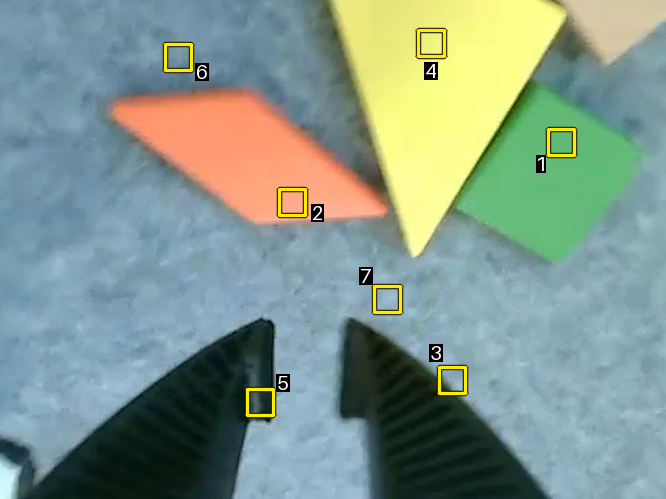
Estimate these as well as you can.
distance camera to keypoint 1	6.1 inches
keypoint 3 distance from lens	7.7 inches
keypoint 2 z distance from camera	6.4 inches
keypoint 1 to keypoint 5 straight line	3.8 inches
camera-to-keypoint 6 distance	6.1 inches
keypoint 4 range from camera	5.7 inches
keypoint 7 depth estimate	7.2 inches
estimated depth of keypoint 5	4.4 inches
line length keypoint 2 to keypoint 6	1.8 inches
